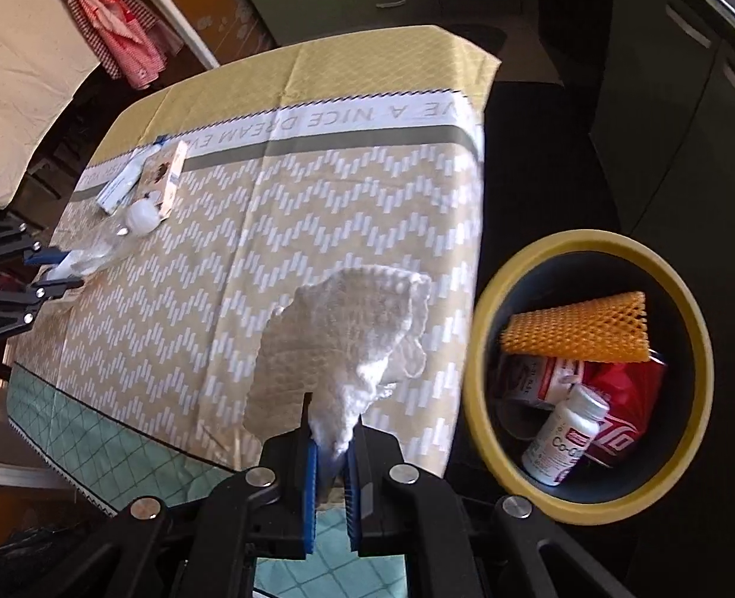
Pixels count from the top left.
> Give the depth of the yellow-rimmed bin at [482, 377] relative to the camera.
Around 26 cm.
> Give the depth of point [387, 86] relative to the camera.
Around 32 cm.
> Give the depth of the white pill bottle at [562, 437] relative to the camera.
Around 25 cm.
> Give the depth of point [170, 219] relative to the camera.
Around 33 cm.
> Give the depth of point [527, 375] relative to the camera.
Around 31 cm.
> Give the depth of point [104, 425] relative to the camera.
Around 26 cm.
